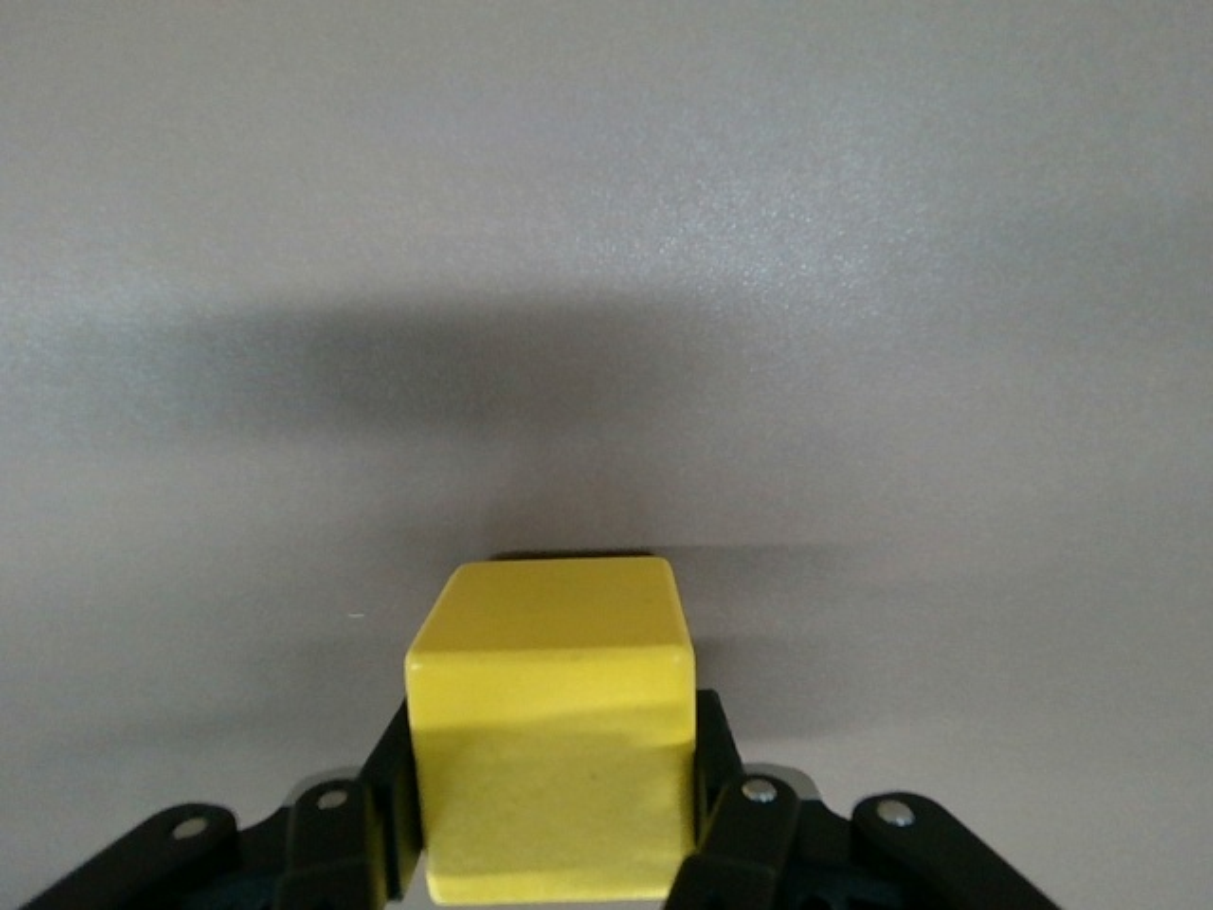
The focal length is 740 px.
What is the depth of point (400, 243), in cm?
15.5
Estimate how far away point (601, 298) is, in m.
0.158
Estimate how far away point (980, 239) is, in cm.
15.6
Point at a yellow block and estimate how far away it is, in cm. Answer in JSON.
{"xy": [550, 668], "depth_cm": 12.4}
